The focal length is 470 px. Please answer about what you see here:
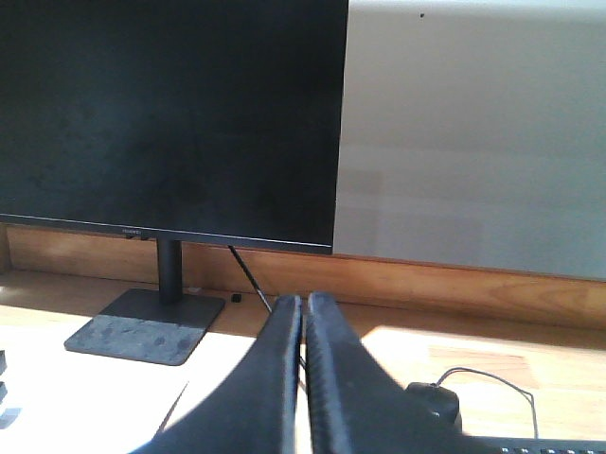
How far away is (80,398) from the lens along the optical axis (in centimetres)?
54.6

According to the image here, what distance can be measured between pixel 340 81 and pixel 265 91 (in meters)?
0.093

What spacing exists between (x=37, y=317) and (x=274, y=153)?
0.461 metres

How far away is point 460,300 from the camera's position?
758mm

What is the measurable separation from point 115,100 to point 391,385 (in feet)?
1.984

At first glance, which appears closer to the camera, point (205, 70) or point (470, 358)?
point (205, 70)

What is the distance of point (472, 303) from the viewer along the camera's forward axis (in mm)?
756

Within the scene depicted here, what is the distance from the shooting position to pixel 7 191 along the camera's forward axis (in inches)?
25.73

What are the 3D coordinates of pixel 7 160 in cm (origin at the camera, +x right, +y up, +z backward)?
(-40.8, 6.9, -64.5)

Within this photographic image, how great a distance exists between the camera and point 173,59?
0.573 m

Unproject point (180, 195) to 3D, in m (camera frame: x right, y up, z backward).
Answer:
(-0.162, 0.020, -0.614)

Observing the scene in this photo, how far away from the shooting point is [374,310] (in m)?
0.779

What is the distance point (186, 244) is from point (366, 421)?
79.0cm

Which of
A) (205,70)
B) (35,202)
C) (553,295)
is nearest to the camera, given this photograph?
(205,70)

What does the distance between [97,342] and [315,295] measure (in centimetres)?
62.6

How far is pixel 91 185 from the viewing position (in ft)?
2.071

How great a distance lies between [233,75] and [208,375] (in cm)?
38.5

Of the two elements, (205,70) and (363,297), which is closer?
(205,70)

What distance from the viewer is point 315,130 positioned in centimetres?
57.2

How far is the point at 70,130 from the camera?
616 millimetres

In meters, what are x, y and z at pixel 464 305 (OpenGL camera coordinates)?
(0.263, -0.155, -0.760)

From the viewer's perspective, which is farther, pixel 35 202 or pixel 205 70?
pixel 35 202

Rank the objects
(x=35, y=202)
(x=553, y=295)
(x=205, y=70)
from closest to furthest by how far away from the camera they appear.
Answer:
(x=205, y=70) < (x=35, y=202) < (x=553, y=295)
